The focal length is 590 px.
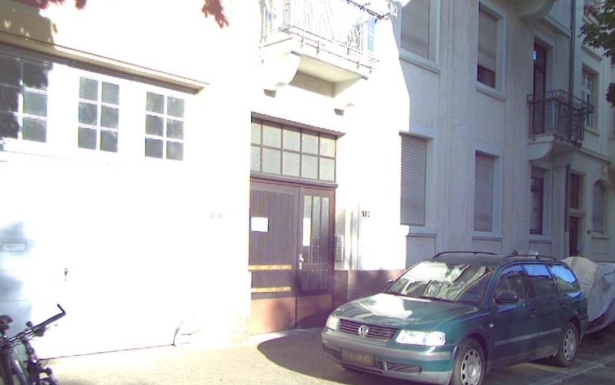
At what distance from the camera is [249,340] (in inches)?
335

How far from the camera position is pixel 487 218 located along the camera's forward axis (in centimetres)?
1493

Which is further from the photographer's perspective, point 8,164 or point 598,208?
point 598,208

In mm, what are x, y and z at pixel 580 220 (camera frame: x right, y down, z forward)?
(8675, 901, 19441)

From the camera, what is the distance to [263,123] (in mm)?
9633

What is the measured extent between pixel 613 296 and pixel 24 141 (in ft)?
30.8

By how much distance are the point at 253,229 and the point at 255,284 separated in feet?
2.75

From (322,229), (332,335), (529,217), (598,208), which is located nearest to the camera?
(332,335)

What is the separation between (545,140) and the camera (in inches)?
656

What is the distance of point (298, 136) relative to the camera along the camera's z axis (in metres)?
10.2

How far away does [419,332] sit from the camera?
20.1 ft

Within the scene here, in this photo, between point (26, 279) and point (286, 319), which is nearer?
point (26, 279)

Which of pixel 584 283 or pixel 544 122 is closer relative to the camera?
pixel 584 283

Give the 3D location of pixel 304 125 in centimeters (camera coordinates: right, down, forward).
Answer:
(-6, -110, 1034)

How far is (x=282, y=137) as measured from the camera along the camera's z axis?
9.94m

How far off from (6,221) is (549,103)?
1369cm

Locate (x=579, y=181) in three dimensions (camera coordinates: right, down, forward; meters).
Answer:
(8.58, -0.31, 19.39)

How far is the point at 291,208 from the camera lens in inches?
393

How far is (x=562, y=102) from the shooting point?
52.3 feet

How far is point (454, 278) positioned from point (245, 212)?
3.21 meters

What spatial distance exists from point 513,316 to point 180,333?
4389mm

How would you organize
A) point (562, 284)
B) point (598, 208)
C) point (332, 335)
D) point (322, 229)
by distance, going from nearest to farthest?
point (332, 335) → point (562, 284) → point (322, 229) → point (598, 208)

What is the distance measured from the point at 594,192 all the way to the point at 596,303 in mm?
12150
